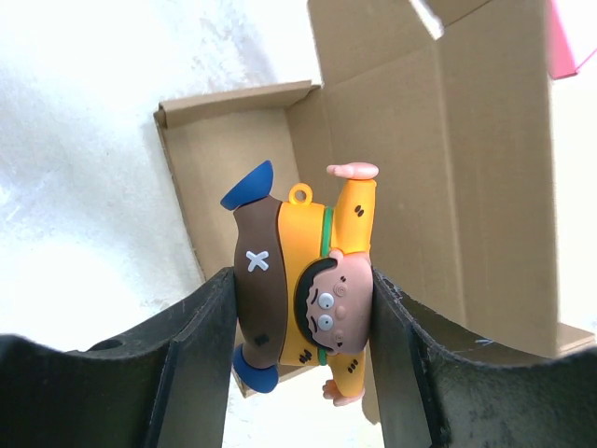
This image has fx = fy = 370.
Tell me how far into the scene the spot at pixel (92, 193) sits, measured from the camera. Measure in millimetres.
roughly 229 millimetres
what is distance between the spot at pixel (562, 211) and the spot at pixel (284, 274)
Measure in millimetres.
roughly 418 millimetres
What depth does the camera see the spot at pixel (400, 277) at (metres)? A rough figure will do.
roughly 0.20 metres
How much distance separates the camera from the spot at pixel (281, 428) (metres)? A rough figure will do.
roughly 0.31 metres
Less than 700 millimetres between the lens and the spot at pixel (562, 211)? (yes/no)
yes
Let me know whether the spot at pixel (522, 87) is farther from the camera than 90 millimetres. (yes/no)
yes
